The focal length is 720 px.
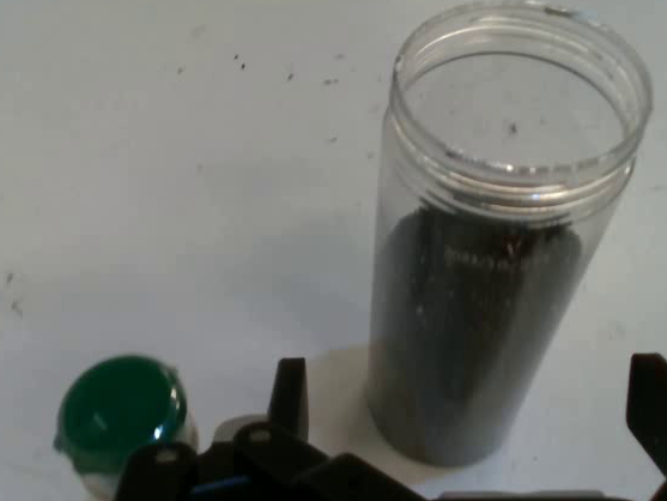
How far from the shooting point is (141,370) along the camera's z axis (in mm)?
221

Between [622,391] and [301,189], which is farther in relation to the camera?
[301,189]

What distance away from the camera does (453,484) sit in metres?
0.302

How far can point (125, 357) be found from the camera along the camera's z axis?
0.735ft

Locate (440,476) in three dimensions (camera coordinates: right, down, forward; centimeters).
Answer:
(4.5, 9.5, 30.4)

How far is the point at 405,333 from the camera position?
0.235 m

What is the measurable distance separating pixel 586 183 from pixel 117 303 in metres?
0.255

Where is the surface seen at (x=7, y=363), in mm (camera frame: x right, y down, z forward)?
(-152, 53, 340)

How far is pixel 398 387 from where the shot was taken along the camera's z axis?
0.268 metres

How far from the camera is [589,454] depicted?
30.9 cm

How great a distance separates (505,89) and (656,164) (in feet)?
0.818

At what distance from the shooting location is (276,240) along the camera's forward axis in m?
0.380

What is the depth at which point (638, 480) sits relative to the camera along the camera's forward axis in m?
0.302

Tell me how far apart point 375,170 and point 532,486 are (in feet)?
0.614

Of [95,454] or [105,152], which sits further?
[105,152]

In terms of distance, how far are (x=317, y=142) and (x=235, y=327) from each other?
13.0 centimetres

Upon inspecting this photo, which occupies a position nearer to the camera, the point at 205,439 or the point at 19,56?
the point at 205,439

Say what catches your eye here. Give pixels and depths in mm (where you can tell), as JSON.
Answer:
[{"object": "tall clear plastic jar", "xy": [492, 266]}, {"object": "bottle", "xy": [122, 420], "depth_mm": 211}]
